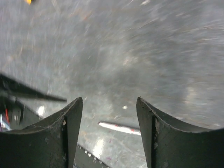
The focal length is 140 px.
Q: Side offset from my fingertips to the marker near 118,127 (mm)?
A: right: 19 mm
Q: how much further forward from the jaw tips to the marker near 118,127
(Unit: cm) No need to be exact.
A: 3 cm
